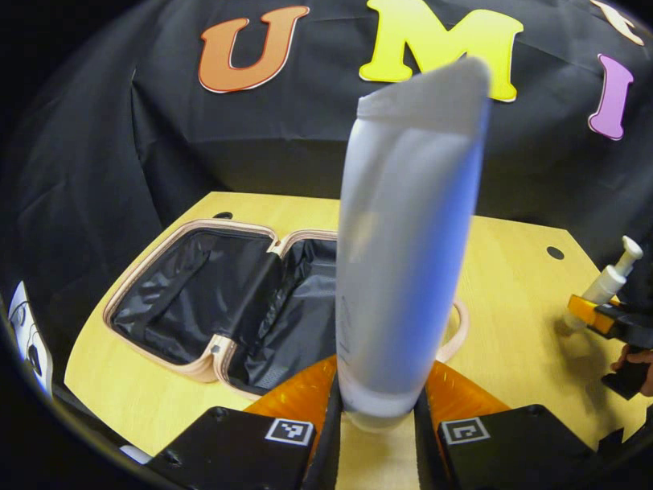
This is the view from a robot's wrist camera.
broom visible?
No
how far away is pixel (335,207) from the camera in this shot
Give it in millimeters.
595 mm
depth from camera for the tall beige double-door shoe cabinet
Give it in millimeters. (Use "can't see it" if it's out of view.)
can't see it
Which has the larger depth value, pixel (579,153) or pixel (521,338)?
Pixel (579,153)
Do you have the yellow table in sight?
Yes
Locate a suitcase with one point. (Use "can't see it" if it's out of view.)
(223,296)
